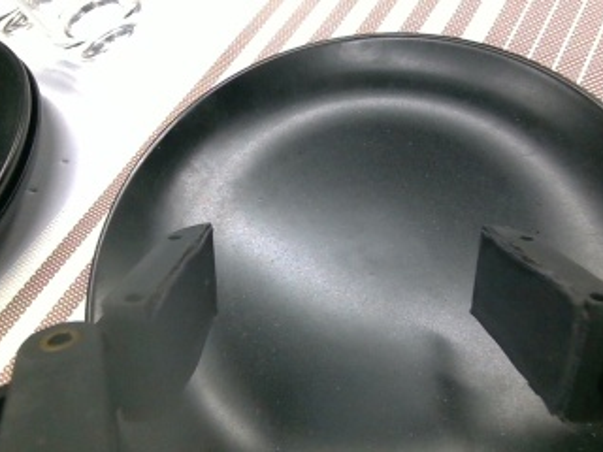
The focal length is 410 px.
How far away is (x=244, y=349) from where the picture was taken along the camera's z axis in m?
0.154

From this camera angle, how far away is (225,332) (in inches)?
6.24

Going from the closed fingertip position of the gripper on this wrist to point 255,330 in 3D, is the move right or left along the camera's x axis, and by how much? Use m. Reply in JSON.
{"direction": "left", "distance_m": 0.029}

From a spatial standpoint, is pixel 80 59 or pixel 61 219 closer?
pixel 61 219

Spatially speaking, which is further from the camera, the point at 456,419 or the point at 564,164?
the point at 564,164

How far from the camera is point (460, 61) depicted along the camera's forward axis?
0.180m

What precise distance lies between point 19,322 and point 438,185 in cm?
19.6

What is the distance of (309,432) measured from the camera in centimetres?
13.6

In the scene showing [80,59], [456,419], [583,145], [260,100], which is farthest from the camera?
[80,59]

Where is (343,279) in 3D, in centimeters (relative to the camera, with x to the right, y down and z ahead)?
(1.7, 2.1, 16.0)

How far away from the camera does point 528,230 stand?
15.3 centimetres

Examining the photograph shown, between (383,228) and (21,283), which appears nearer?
(383,228)

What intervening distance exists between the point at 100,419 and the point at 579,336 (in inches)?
2.79

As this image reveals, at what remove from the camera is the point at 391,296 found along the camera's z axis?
0.154 m

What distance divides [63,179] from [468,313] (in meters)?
0.213

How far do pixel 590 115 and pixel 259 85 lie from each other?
14.0cm

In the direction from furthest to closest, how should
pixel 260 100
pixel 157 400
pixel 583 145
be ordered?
1. pixel 260 100
2. pixel 583 145
3. pixel 157 400

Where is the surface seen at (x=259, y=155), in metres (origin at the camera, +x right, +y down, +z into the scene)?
(-0.020, -0.033, 0.194)

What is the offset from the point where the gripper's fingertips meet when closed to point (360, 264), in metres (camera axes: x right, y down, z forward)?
(0.012, 0.009, 0.050)

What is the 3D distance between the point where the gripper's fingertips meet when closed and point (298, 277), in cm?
5.6

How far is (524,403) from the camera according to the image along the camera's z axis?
12.7 cm

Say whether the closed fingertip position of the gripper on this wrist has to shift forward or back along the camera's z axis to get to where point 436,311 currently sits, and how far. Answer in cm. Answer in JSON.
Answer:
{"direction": "forward", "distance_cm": 3.5}

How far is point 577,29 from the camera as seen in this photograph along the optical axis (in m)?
0.203

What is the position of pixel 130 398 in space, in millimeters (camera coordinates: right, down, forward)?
(-29, 29, 69)

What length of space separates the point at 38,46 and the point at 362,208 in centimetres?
26.7

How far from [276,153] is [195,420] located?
0.381 ft

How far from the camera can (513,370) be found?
133 millimetres
